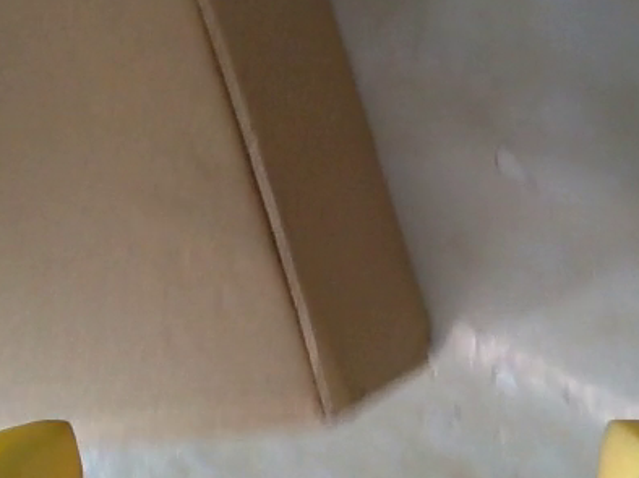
Input: How far do I need to slide sideways to line up with the box at (85, 72)? No need to be exact.
Output: 6 cm left
Input: How far above or below the gripper's pointing line is the box at (85, 72) in the wrist camera image? No need to be exact.
Output: 4 cm up
Input: Given the gripper's current pointing direction, how far ahead of the fingertips is the box at (85, 72)? No need to be exact.
Output: 7 cm
